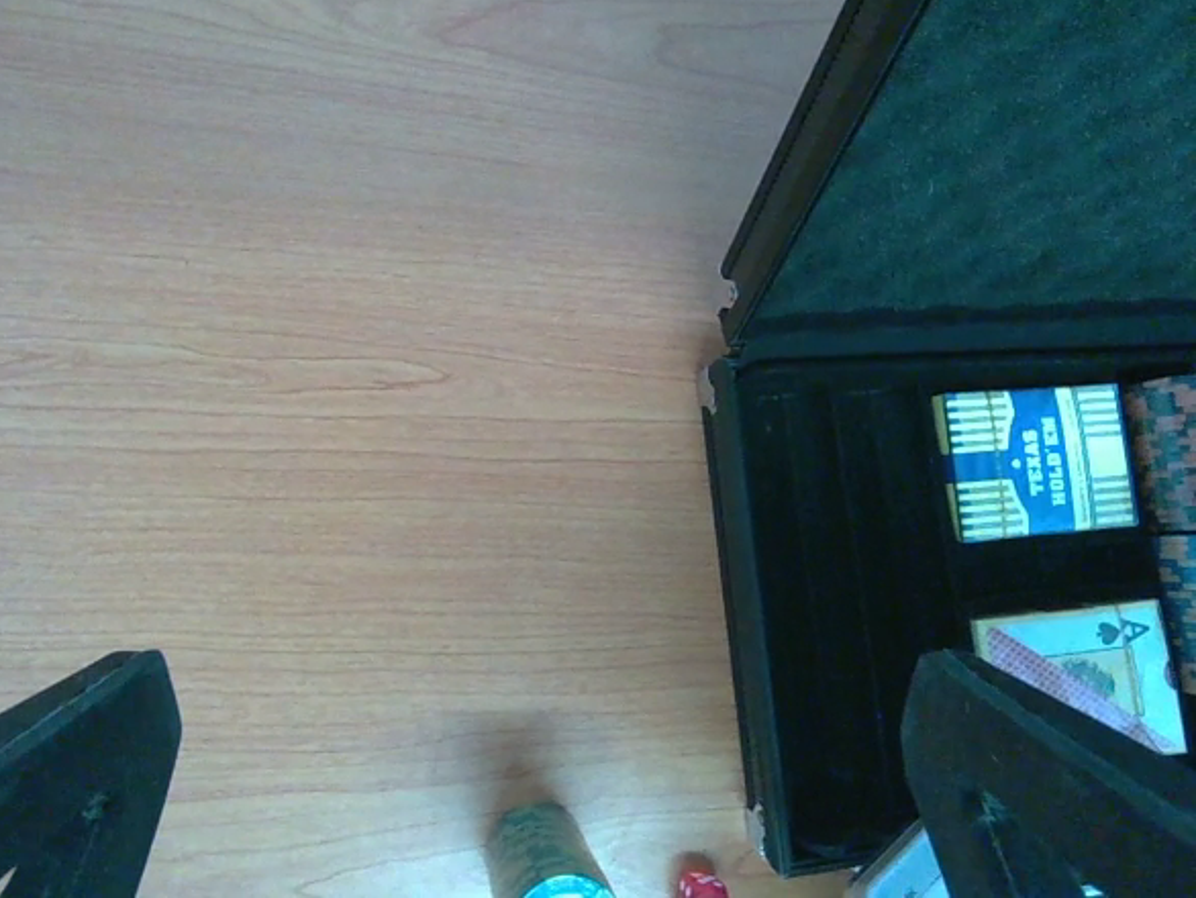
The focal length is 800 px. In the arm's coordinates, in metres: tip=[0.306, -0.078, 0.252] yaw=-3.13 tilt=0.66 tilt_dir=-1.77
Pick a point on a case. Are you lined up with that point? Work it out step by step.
Case: pixel (972, 219)
Spot straight below the gripper: (443, 617)
Gap right in the image ≈ 0.184 m
Gap up in the image ≈ 0.145 m
Image right, in the arm's axes = (cos(yaw), sin(yaw)) = (cos(-3.13), sin(-3.13)) = (-1.000, -0.012)
Image up, in the arm's axes = (-sin(yaw), cos(yaw)) = (0.012, -1.000)
Move = gap right × image right + gap up × image up = 0.184 × (-1.000, -0.012) + 0.145 × (0.012, -1.000) = (-0.182, -0.147) m
Goal = tip + move = (0.306, -0.078) + (-0.182, -0.147) = (0.124, -0.225) m
Distance to move = √((-0.182)² + (-0.147)²) = 0.234 m
Lined up (within 0.02 m)? 0.234 ≥ 0.02, so no
